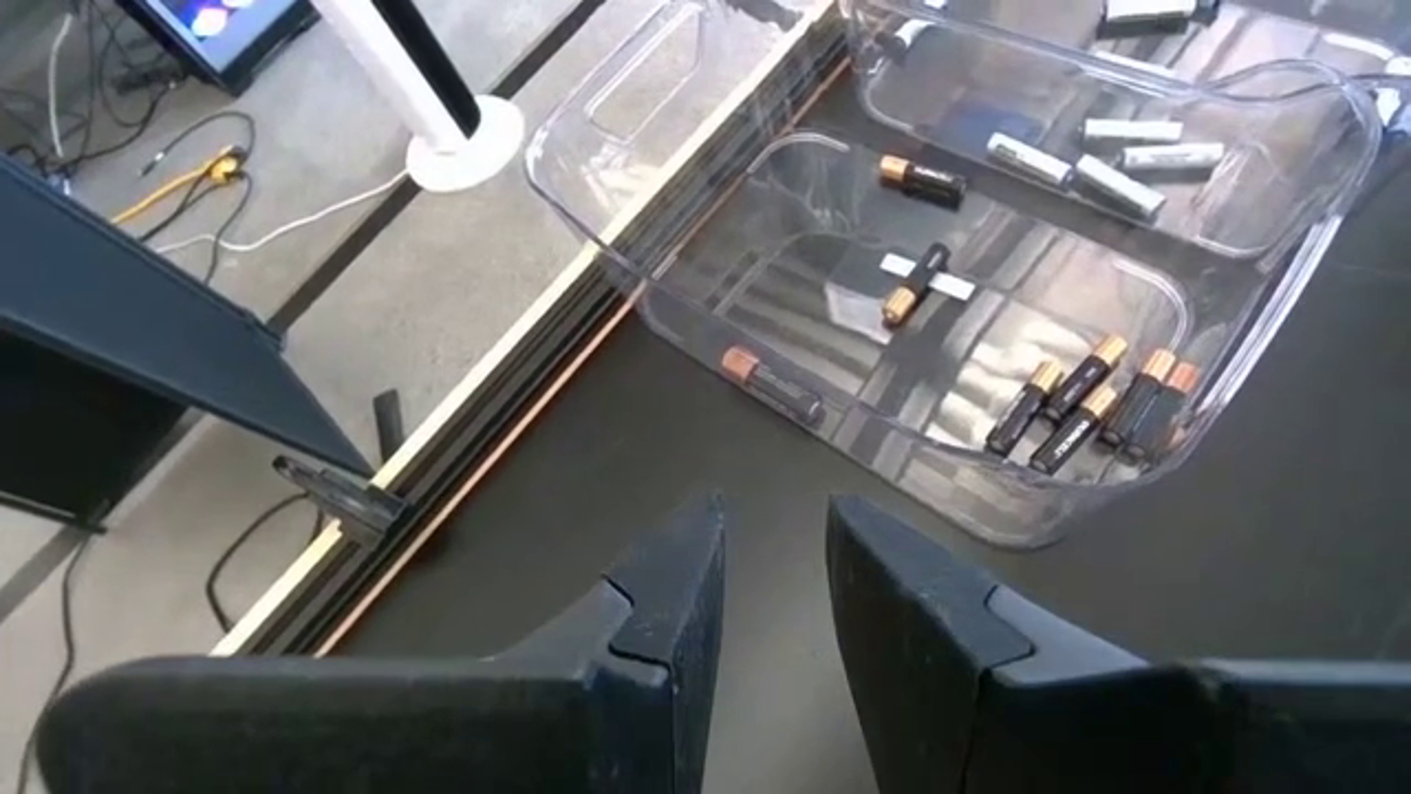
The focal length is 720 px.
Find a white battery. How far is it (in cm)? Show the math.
Pixel: (1037, 164)
Edge pixels: (988, 143), (1069, 178)
Size in the image = sqrt((1069 - 988)^2 + (178 - 143)^2) = 88 px
True size ≈ 4.3 cm
Depth = focal length * true size / size in the image = 720 * 4.3 / 88 = 35.2 cm
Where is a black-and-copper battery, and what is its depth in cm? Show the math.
Pixel: (1090, 373)
Edge pixels: (1046, 417), (1124, 339)
Size in the image = sqrt((1124 - 1046)^2 + (417 - 339)^2) = 110 px
True size ≈ 4.6 cm
Depth = focal length * true size / size in the image = 720 * 4.6 / 110 = 30.1 cm
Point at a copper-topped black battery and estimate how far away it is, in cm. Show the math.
Pixel: (1125, 417)
Edge pixels: (1107, 444), (1167, 352)
Size in the image = sqrt((1167 - 1107)^2 + (444 - 352)^2) = 110 px
True size ≈ 4.5 cm
Depth = focal length * true size / size in the image = 720 * 4.5 / 110 = 29.5 cm
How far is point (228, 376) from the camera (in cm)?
118.1
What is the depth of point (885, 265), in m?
0.344
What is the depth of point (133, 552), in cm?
150.2
